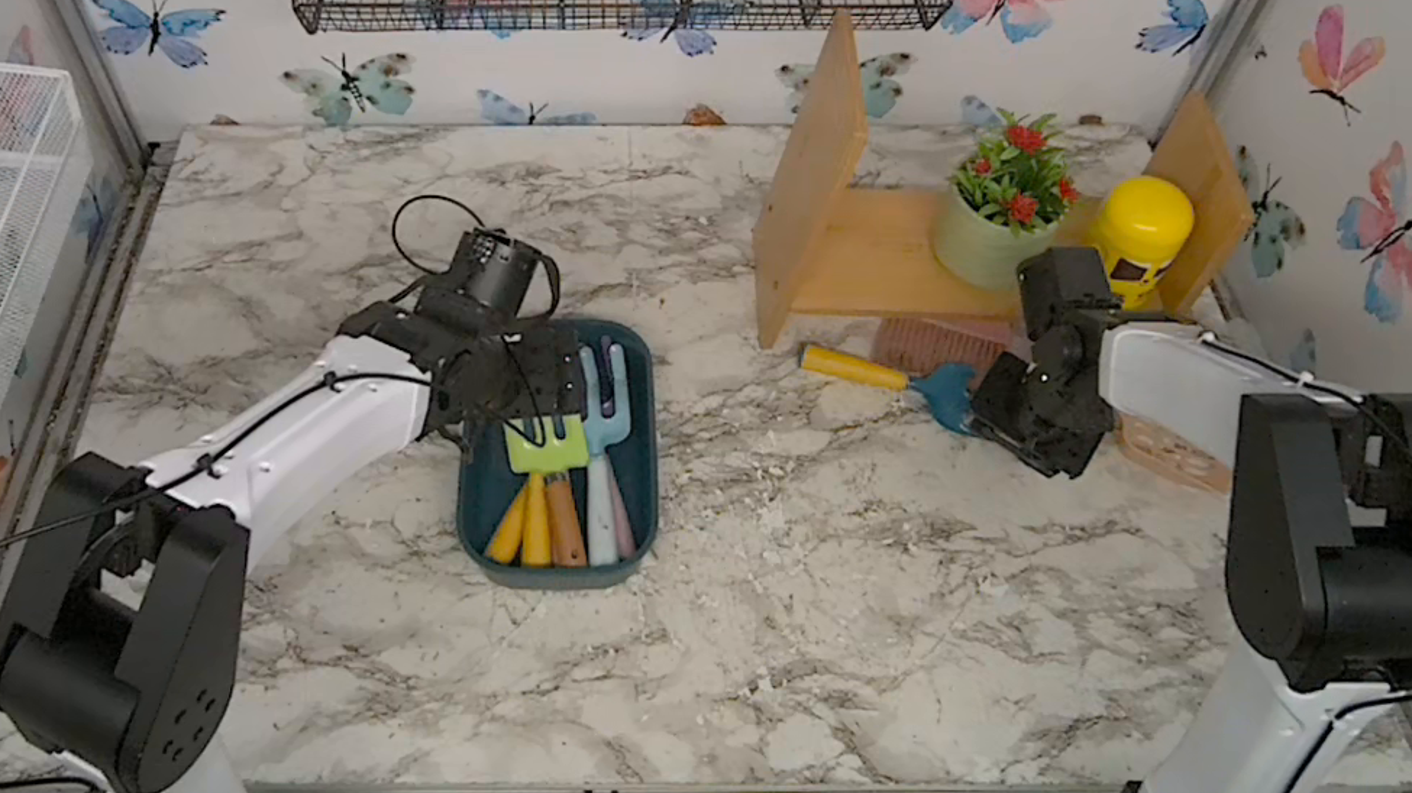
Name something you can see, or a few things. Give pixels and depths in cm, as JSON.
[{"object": "teal plastic storage box", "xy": [487, 481], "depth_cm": 95.8}, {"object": "teal claw rake yellow handle", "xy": [536, 498], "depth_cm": 92.0}]
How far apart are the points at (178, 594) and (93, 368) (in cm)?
70.1
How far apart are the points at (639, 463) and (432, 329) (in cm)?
34.0
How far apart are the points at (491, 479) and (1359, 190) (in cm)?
80.3
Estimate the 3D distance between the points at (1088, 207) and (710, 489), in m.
0.412
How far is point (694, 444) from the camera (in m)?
0.993
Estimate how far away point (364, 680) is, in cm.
86.4
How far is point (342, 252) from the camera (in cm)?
113.6
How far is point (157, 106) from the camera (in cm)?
122.5
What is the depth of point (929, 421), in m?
1.009
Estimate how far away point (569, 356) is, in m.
0.845
